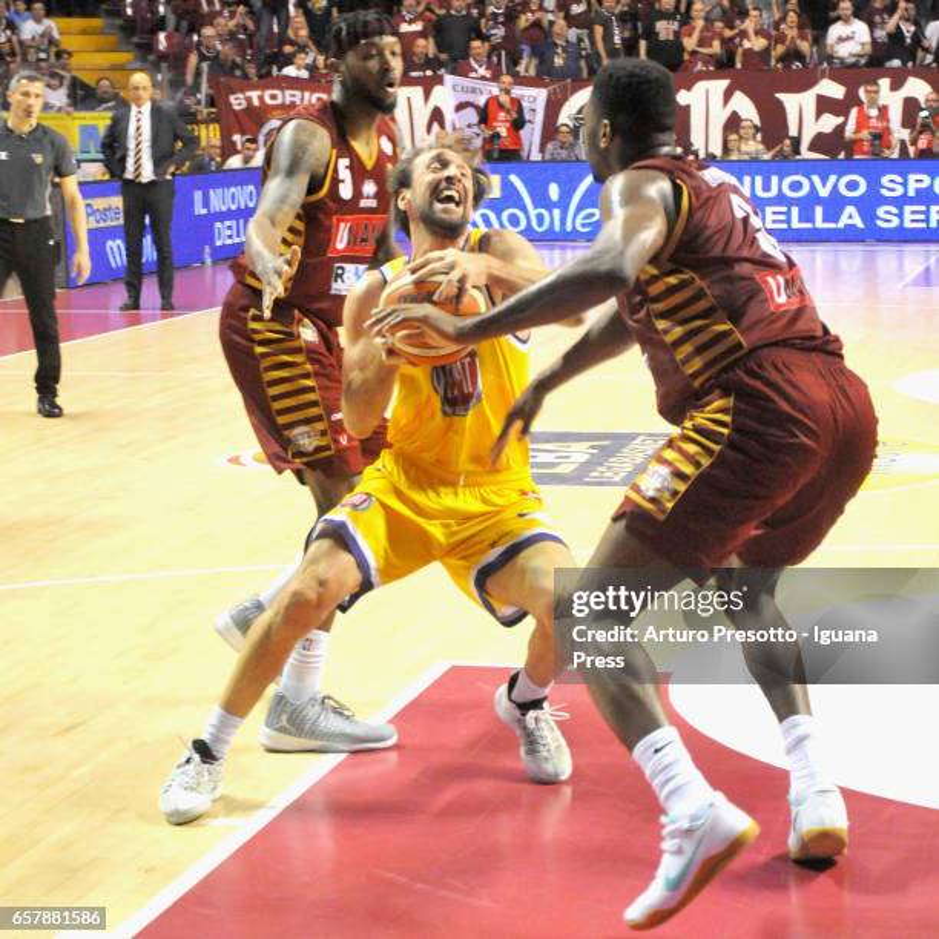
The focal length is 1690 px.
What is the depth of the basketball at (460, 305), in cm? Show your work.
Edges: (379, 306), (486, 306)
True span ≈ 26.4 cm
Apparent span = 486 − 379 = 107 px
Distance from the camera = focal length × true span ÷ apparent span = 1690 × 26.4 ÷ 107 = 417.0 cm
